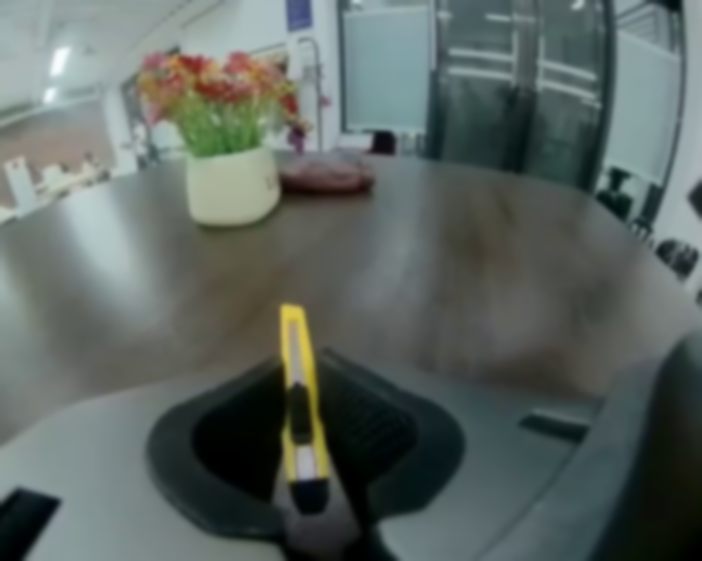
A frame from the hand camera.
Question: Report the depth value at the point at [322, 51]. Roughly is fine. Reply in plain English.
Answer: Approximately 1.6 metres.

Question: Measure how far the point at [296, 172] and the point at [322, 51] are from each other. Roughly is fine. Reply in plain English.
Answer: Estimated: 2.3 metres.

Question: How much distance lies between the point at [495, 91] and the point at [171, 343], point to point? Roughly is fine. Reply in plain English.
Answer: About 2.7 metres, straight-line.

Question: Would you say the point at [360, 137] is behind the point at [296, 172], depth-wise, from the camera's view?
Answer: Yep

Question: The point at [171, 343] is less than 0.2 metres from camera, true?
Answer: Yep

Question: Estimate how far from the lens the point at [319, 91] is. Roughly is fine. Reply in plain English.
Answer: 1.7 metres, roughly.

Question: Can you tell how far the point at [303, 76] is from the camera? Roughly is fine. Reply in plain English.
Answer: It's 1.7 metres away.

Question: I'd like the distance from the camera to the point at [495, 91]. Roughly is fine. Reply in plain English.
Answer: About 1.6 metres.

